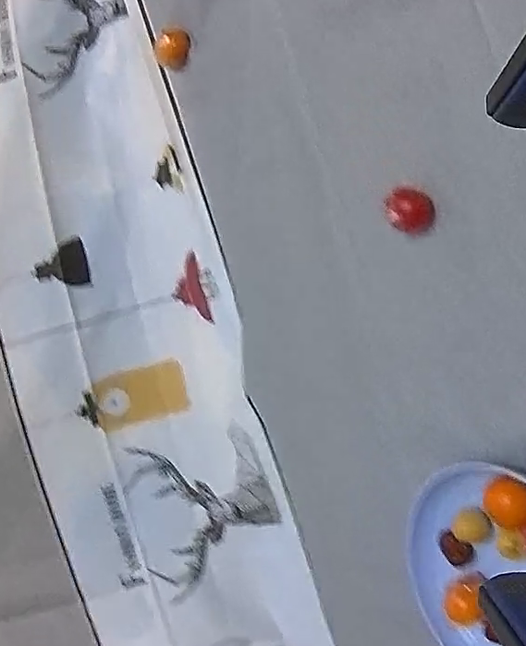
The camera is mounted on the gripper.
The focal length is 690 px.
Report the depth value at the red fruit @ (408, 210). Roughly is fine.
Close to 45 cm.
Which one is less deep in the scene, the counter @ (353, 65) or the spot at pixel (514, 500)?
The spot at pixel (514, 500) is the nearer one.
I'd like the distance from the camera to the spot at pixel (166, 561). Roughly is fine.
Around 78 cm.
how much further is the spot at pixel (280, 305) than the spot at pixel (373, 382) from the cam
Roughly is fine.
It's 9 cm farther away.
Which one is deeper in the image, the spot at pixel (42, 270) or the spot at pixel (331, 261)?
The spot at pixel (42, 270) is deeper.
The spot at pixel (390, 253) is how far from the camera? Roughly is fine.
It's 50 cm away.
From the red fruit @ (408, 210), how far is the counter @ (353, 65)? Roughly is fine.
Around 12 cm, point to point.
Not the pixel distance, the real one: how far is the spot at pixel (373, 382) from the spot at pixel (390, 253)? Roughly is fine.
Approximately 11 cm.
